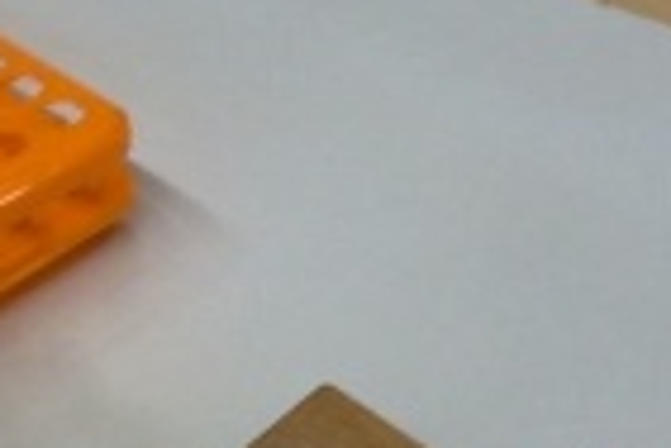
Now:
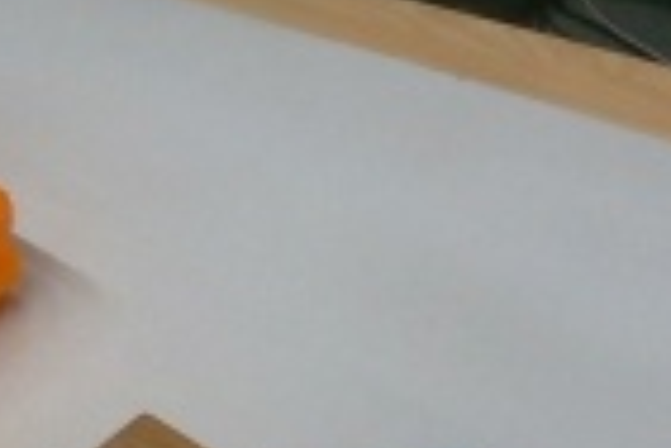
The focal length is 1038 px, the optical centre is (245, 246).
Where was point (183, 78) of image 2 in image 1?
out of view
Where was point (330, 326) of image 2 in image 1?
[472, 274]
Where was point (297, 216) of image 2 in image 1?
[429, 150]
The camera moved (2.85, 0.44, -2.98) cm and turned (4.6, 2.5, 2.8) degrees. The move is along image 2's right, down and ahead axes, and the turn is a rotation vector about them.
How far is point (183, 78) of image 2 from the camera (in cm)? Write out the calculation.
Same point in image 1: out of view, so can't triangulate
Estimated depth: about 50.9 cm
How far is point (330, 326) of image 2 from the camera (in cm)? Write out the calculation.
Same point in image 1: (472, 274)
Lens distortion: small
Without the rotation = (472, 274) rotated by (-4.6, -2.5, -2.8) degrees = (429, 347)
Shift in x = 429 - 330 = 99 px
Pixels from centre = 429 - 245 = 184 px
Depth = (focal length * move right - pixels from centre * move ahead) / shift = (1038 * 2.85 - 184 * (-2.98)) / 99 = (2958.3 - (-548.32)) / 99 = 3506.62 / 99 = 35.4 cm
